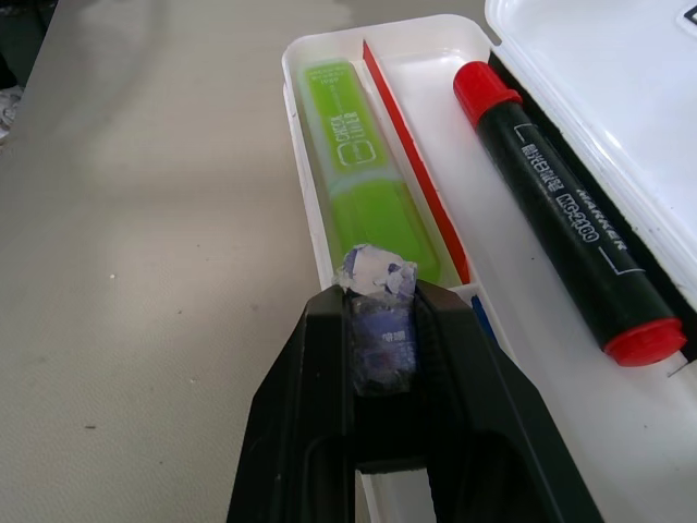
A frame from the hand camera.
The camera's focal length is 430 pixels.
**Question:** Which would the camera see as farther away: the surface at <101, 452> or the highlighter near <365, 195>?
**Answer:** The highlighter near <365, 195>

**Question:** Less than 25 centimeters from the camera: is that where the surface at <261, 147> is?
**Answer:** Yes

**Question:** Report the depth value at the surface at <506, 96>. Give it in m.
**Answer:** 0.15 meters

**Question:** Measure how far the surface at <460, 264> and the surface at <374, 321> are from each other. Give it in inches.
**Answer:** 2 inches

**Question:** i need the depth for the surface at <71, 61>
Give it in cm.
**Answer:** 22 centimeters

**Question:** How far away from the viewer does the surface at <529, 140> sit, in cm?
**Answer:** 14 centimeters

